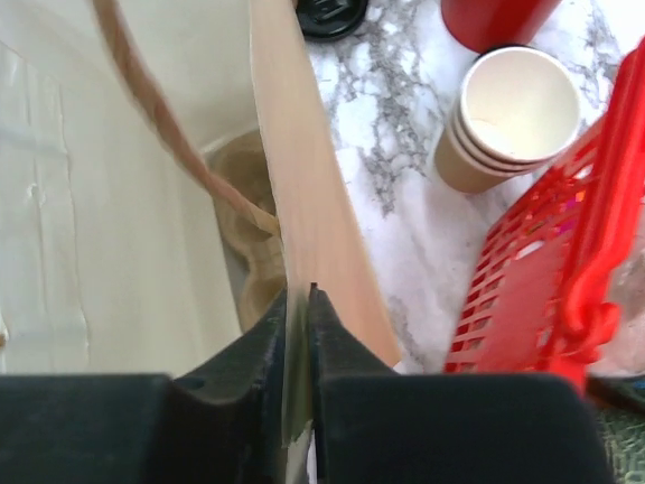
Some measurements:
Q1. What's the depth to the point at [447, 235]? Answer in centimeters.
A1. 41.4 cm

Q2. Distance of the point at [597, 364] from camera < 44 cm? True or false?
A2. True

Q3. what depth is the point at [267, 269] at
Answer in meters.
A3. 0.399 m

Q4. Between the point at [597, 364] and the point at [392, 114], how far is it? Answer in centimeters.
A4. 29.2 cm

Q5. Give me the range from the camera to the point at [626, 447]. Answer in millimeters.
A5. 242 mm

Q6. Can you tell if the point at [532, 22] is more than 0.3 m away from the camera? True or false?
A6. True

